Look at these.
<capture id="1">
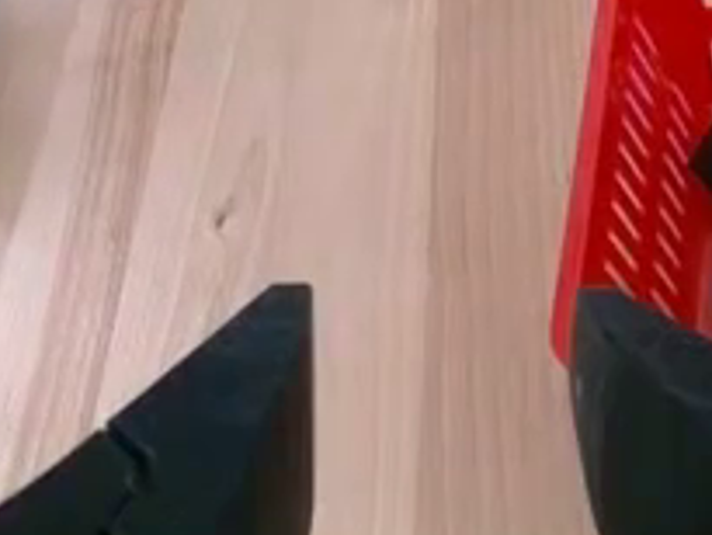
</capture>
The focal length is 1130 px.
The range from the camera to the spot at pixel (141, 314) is 325 mm.
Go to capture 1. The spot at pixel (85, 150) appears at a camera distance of 369 mm.
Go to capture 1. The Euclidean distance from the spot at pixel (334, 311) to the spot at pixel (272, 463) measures 223 mm.
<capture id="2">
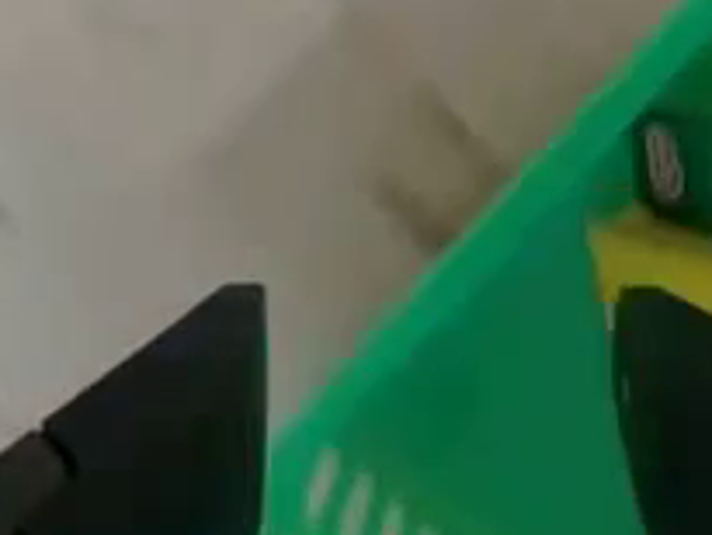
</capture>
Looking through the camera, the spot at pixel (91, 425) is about 75 mm away.
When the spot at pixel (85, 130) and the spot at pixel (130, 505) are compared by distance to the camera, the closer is the spot at pixel (130, 505).
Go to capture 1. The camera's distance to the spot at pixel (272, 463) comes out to 77 mm.
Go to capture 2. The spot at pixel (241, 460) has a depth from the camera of 89 mm.
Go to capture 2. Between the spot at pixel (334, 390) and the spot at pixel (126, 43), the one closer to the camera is the spot at pixel (334, 390).
